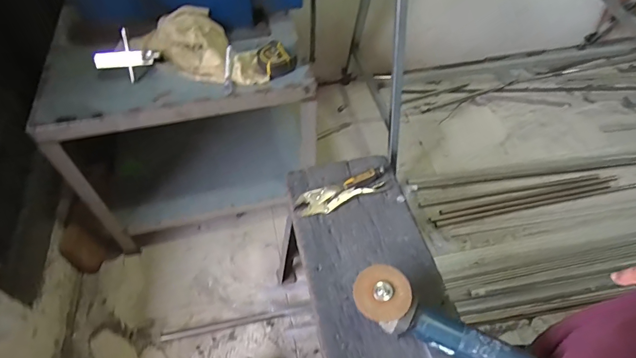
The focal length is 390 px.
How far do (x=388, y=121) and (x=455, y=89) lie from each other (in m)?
0.641

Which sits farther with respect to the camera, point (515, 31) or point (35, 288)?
point (515, 31)

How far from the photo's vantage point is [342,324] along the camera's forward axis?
26.48 inches

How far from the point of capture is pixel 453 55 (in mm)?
1777

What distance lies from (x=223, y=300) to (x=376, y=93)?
817mm

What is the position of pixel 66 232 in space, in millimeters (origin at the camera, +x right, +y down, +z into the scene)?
(-689, 147, 1047)

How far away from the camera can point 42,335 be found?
36.26 inches

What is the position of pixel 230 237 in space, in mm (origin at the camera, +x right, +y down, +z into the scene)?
(-279, 187, 1226)

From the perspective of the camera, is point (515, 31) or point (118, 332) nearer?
point (118, 332)

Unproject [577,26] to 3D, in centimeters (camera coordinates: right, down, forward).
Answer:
(107.5, -62.9, 162.6)

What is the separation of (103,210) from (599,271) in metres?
1.352

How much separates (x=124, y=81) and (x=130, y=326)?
0.660 metres

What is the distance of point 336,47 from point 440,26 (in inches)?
18.47

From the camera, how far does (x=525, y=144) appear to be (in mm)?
1487

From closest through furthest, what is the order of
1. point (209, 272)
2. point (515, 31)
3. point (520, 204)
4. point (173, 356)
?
point (173, 356) < point (209, 272) < point (520, 204) < point (515, 31)

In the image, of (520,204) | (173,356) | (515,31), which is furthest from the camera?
(515,31)

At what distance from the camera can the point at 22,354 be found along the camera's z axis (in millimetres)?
843

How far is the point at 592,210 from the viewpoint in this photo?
1.285m

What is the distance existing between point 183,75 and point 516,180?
1.114 meters

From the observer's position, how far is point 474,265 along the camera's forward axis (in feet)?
3.849

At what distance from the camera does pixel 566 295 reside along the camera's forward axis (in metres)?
1.091

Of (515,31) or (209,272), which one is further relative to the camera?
(515,31)

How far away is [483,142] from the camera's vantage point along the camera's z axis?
1479mm
